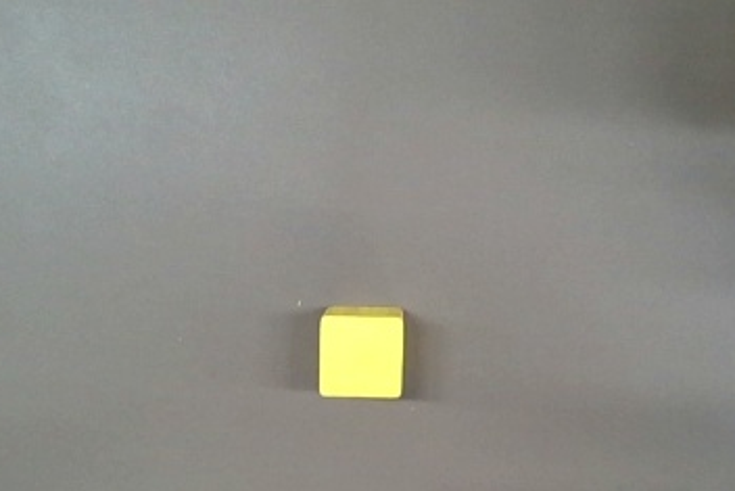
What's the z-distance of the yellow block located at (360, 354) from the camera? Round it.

49cm

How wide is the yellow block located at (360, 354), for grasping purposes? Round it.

5cm

